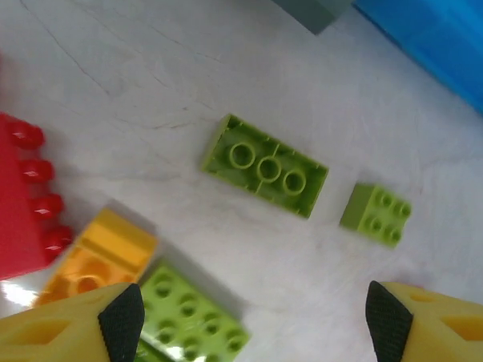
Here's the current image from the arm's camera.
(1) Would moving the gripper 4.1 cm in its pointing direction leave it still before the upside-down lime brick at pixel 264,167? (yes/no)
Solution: yes
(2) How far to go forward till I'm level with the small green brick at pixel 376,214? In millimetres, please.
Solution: 93 mm
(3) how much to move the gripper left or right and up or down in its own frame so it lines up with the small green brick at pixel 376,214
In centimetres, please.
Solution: 7.5 cm right, 2.9 cm down
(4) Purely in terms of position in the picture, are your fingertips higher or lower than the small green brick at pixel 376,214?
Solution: lower
